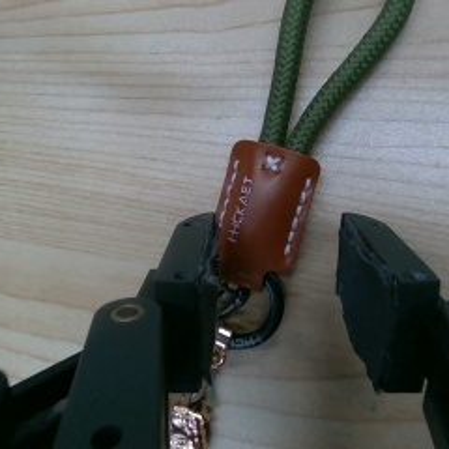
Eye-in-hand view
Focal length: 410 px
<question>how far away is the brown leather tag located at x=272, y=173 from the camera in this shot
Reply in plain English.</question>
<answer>Maybe 10.6 centimeters.</answer>
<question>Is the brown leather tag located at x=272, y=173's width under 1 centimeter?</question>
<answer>nope</answer>
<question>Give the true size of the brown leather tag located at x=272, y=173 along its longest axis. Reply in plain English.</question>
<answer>close to 3.8 centimeters</answer>
